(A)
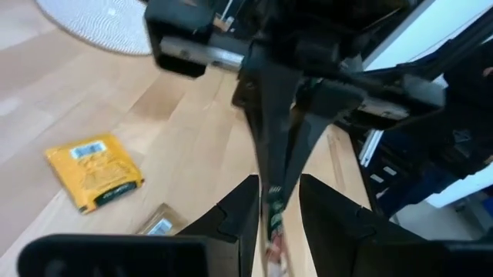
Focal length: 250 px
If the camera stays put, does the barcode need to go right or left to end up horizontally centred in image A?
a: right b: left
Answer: a
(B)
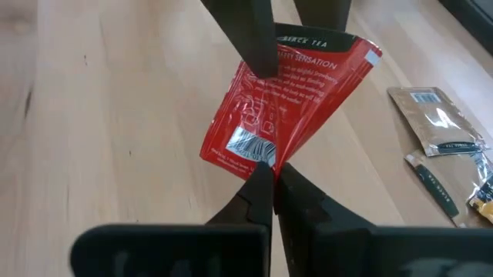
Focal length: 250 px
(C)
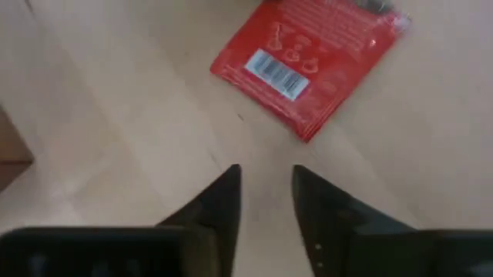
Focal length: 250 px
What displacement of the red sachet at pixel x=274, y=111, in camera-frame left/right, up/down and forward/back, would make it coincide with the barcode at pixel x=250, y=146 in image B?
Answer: left: 10 mm / down: 15 mm / forward: 5 mm
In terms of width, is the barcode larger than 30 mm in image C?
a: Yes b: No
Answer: b
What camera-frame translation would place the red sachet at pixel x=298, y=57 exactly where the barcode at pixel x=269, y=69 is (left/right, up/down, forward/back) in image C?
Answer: left: 13 mm / down: 5 mm / forward: 2 mm
